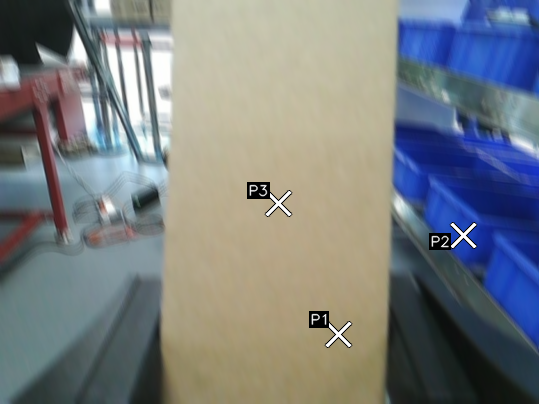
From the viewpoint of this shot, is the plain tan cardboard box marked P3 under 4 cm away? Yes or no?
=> no
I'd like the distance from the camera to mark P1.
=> approx. 8.4 cm
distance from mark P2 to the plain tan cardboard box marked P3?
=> approx. 137.3 cm
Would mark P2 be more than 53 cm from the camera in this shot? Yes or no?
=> yes
